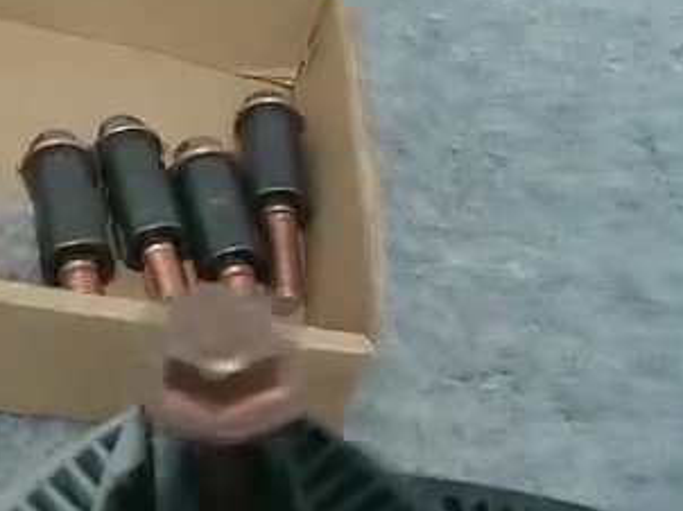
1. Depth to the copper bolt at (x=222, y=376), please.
11.6 cm
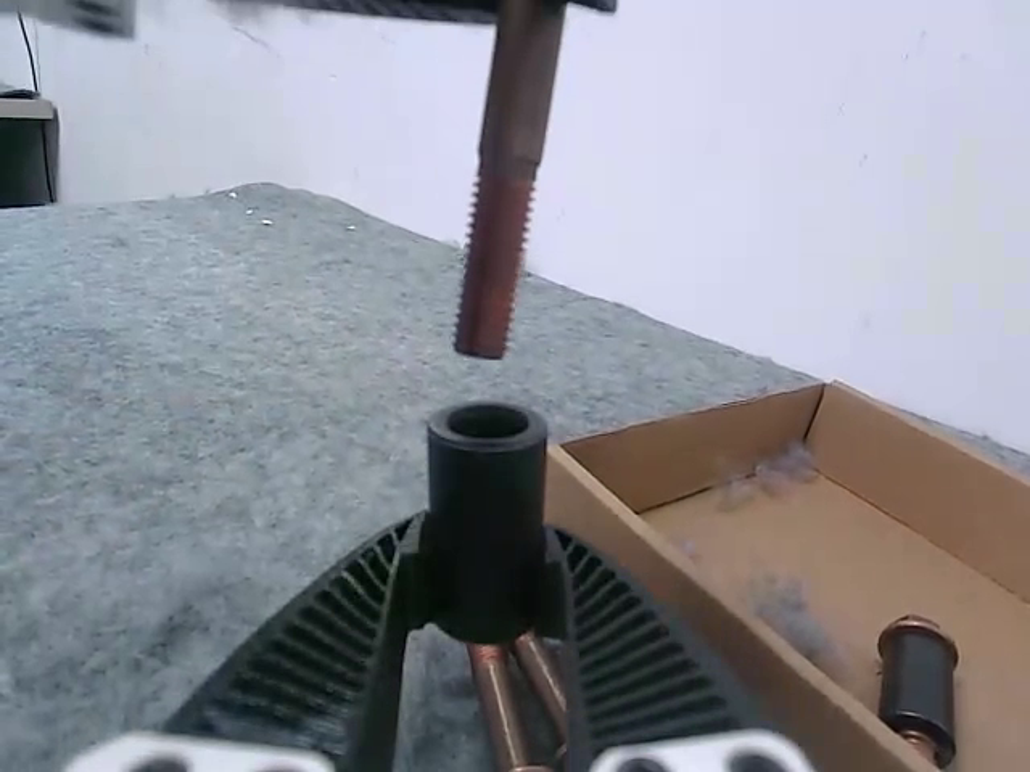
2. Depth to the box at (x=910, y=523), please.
31.6 cm
